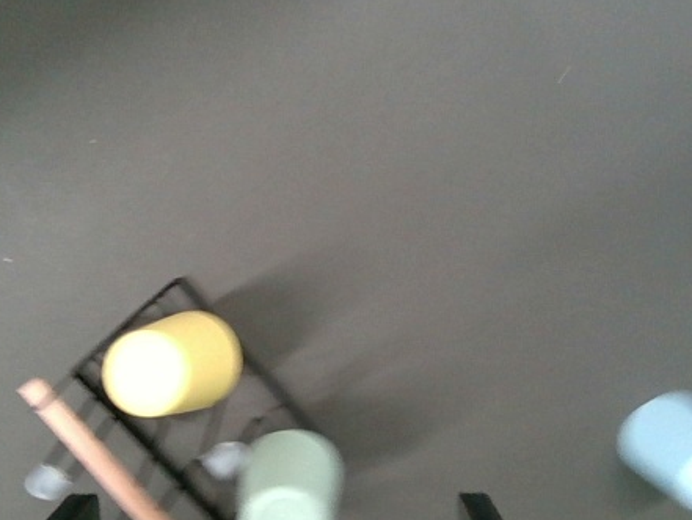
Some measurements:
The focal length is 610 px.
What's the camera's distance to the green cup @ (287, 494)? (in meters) Looks like 0.391 m.
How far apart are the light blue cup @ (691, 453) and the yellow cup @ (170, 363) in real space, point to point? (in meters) roughly 0.411 m
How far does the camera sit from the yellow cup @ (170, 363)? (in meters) Close to 0.382 m.
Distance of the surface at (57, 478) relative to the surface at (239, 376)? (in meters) Best guess: 0.188 m.
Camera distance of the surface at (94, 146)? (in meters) Its depth is about 0.500 m.
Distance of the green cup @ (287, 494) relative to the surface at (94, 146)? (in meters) The distance is about 0.321 m.
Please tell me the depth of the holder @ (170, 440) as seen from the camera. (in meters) I'd say 0.545 m.
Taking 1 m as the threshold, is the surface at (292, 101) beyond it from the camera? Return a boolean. false
